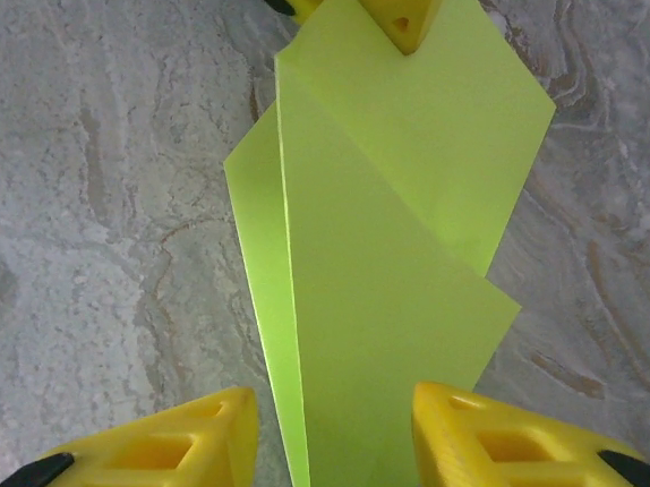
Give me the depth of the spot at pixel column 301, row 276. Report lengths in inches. 3.8 in
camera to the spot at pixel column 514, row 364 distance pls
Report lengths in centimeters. 13.5 cm
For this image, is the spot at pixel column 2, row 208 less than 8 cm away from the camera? No
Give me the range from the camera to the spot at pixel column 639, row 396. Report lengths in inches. 5.3 in
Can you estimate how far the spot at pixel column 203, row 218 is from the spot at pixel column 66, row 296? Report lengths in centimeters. 4.5 cm
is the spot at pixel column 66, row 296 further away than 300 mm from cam No
